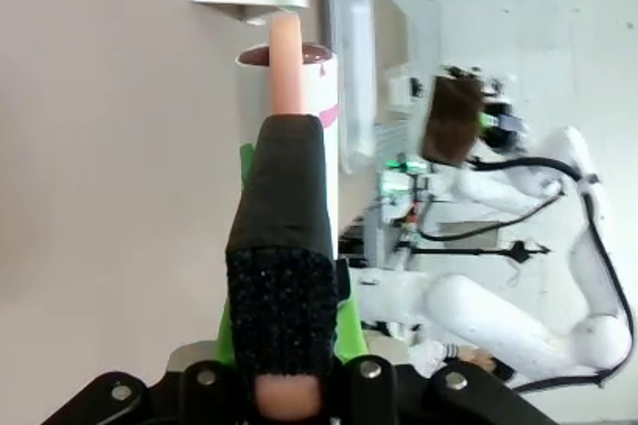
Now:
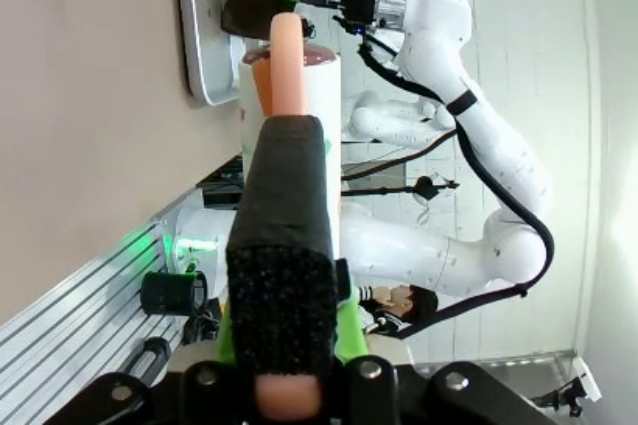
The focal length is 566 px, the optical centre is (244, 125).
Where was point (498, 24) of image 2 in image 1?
[596, 90]
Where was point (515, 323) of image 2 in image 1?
[588, 390]
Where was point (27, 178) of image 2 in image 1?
[210, 245]
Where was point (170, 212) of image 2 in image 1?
hidden
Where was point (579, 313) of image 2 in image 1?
out of view
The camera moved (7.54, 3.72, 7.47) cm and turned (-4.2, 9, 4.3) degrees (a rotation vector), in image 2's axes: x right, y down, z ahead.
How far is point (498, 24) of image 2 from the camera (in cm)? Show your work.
In image 1: (596, 90)
Lens distortion: too large to triangulate
Estimated depth ≈ 352.1 cm
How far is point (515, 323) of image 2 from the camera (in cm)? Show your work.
In image 1: (588, 390)
Lens distortion: too large to triangulate
Estimated depth ≈ 384.5 cm
